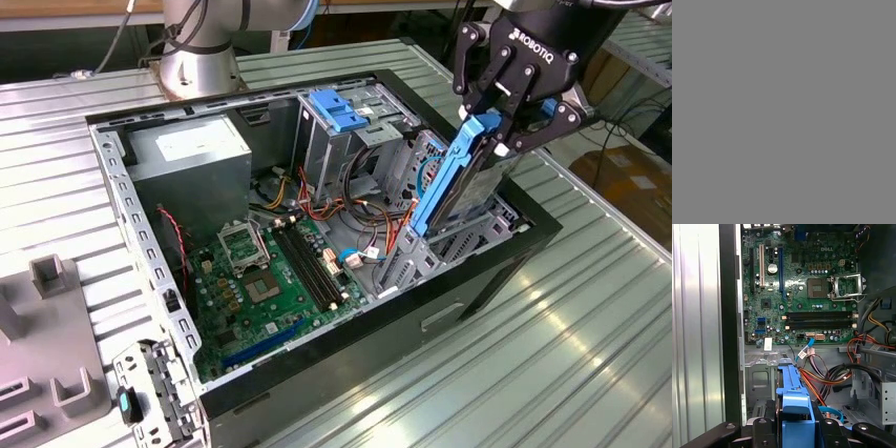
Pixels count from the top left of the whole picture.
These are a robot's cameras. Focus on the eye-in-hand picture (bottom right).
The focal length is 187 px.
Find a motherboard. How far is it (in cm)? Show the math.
Location: (807, 292)
Opposite edges: (799, 240), (799, 344)
Size in the image = 344 − 240 = 104 px
True size ≈ 22.0 cm
Depth = focal length × true size ÷ size in the image = 187 × 22.0 ÷ 104 = 39.6 cm
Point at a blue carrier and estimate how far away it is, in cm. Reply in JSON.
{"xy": [793, 402], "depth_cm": 12.1}
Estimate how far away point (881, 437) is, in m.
0.097
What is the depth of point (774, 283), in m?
0.394
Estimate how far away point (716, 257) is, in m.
0.408
